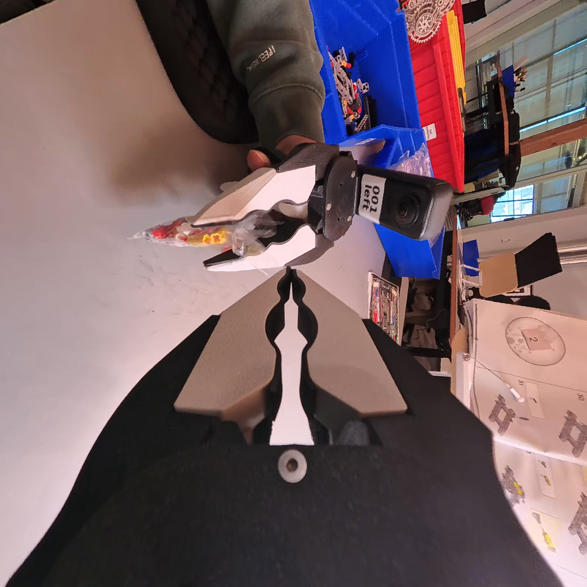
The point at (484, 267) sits 1944mm from the camera.
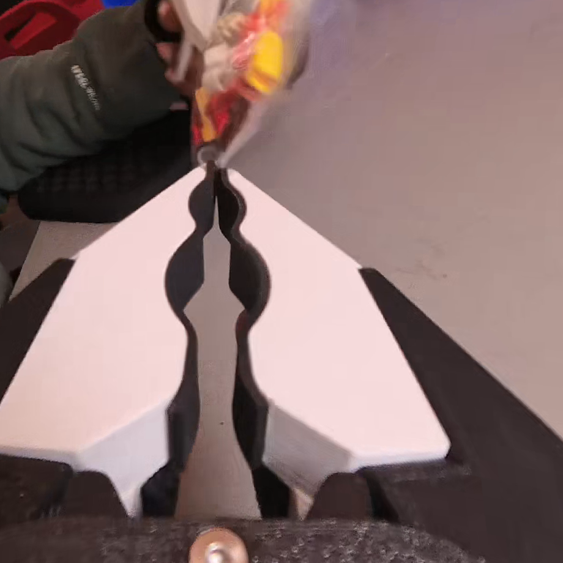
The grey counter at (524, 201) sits 242mm from the camera.
